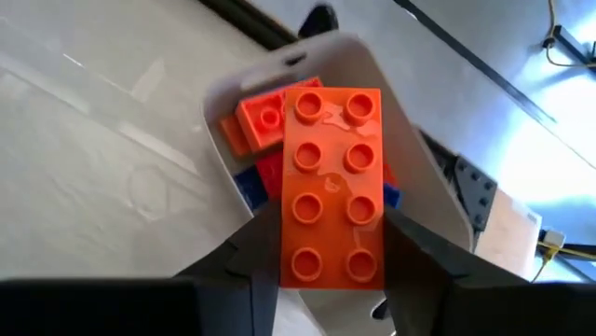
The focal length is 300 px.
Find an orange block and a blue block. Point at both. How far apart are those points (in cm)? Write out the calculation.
Orange block: pixel (331, 192), depth ≈ 9.8 cm
Blue block: pixel (247, 180), depth ≈ 21.1 cm
Gap across the image ≈ 4.6 cm
Depth gap = 21.1 - 9.8 = 11.3 cm
Straight-line distance = √(gap across the image² + depth gap²) = √(4.6² + 11.3²) = 12.2 cm
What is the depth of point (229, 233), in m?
0.252
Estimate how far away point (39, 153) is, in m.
0.218
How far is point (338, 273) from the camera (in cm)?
9.3
